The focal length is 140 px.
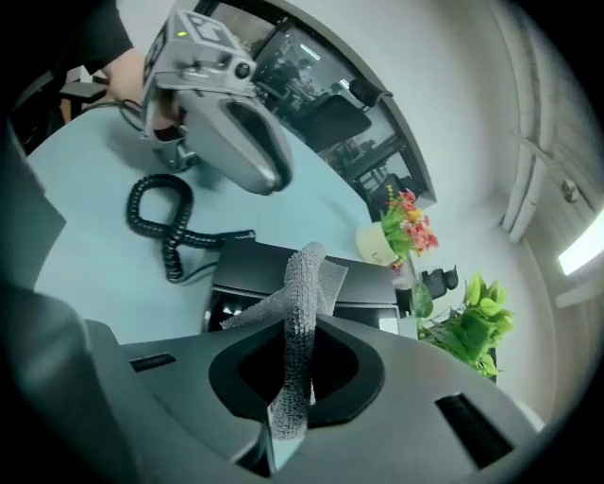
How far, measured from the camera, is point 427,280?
52.95 inches

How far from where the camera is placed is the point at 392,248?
333 mm

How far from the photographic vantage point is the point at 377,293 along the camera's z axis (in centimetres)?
14.3

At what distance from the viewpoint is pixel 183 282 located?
10.6cm

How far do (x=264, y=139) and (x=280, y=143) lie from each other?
16 millimetres

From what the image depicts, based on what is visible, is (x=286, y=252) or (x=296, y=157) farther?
(x=296, y=157)

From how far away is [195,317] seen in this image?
0.102m

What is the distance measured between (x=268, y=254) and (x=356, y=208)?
0.473 metres

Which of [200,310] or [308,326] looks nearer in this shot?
[308,326]

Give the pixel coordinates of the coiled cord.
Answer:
(169,223)

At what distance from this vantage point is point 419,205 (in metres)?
1.985

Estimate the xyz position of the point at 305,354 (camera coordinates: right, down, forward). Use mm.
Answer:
(2, 65, 70)

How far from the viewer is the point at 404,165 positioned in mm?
1736

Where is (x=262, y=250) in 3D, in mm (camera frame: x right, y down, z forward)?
(-36, 8, 131)

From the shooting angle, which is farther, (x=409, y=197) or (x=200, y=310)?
(x=409, y=197)

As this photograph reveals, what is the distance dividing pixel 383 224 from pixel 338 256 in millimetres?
164

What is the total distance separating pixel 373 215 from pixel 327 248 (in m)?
1.823

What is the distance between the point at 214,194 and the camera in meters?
0.170

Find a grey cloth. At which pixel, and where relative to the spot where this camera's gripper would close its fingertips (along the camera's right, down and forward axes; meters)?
(305, 275), offset (0.009, -0.033, -0.023)
